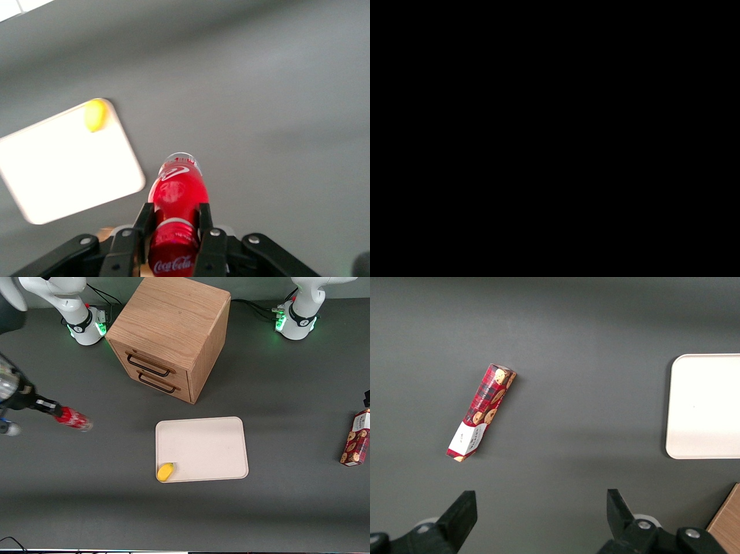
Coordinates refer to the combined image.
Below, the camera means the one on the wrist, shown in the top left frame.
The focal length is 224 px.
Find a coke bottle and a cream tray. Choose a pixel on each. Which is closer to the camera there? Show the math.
Coke bottle: pixel (177, 199), depth ≈ 14.7 cm
Cream tray: pixel (64, 164), depth ≈ 59.8 cm
Comparison: 14.7 < 59.8
Answer: coke bottle
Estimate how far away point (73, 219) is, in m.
0.633
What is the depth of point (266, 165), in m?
0.563
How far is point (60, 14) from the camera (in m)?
0.519
